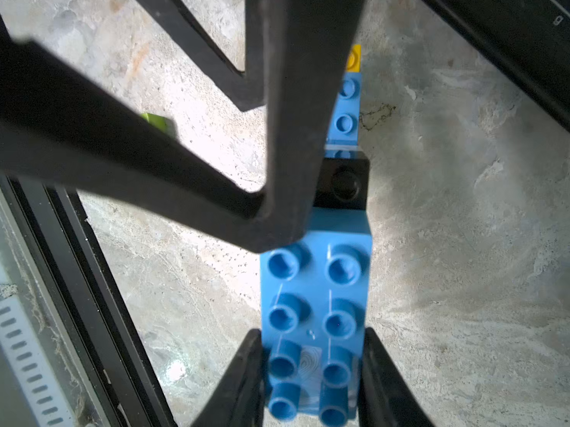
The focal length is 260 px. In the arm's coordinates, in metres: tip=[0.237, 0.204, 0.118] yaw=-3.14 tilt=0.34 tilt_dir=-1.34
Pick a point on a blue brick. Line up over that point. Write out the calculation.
Blue brick: pixel (313, 272)
Going straight down, the gripper lands at: (308, 341)
Gap right in the picture ≈ 0.002 m
Gap up in the picture ≈ 0.033 m
Picture right, in the arm's axes = (cos(yaw), sin(yaw)) = (cos(-3.14), sin(-3.14)) = (-1.000, -0.002)
Picture up, in the arm's axes = (-sin(yaw), cos(yaw)) = (0.002, -1.000)
Move = gap right × picture right + gap up × picture up = 0.002 × (-1.000, -0.002) + 0.033 × (0.002, -1.000) = (-0.002, -0.033) m
Goal = tip + move = (0.237, 0.204) + (-0.002, -0.033) = (0.235, 0.171) m
Distance to move = √((-0.002)² + (-0.033)²) = 0.033 m
Already lined up (within 0.02 m)? 0.033 ≥ 0.02, so no
